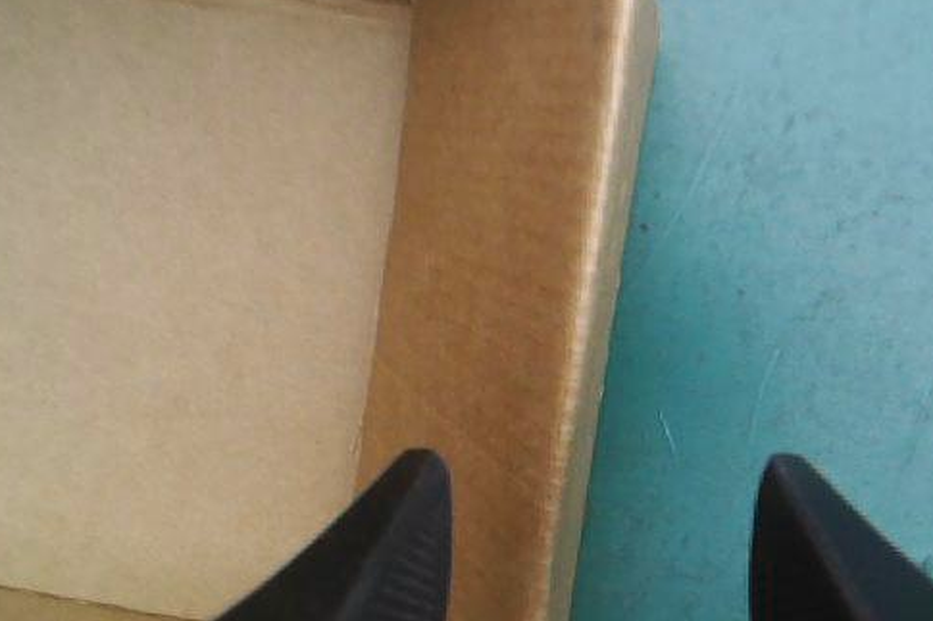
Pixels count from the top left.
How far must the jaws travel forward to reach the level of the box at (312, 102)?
15.5cm
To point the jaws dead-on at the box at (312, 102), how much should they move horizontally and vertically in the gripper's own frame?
left by 7.7cm and up by 2.4cm
